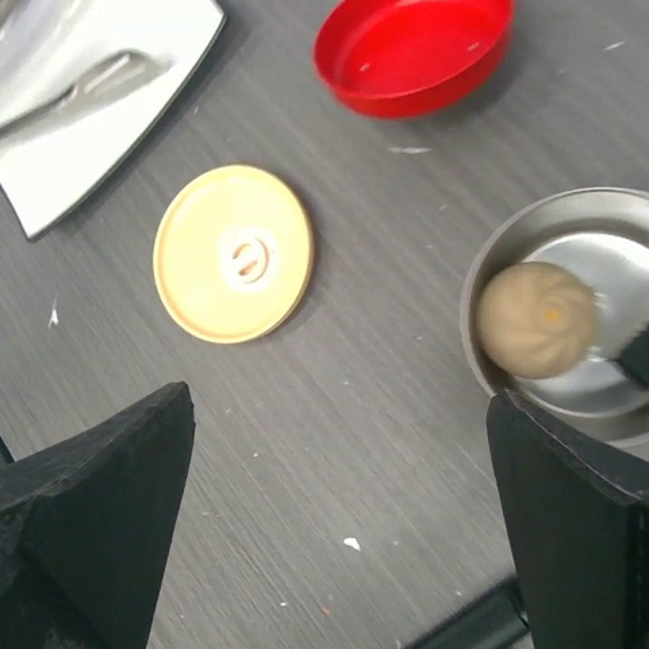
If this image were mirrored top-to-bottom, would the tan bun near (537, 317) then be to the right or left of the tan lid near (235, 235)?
Right
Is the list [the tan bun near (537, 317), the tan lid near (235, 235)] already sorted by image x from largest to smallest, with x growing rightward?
Yes
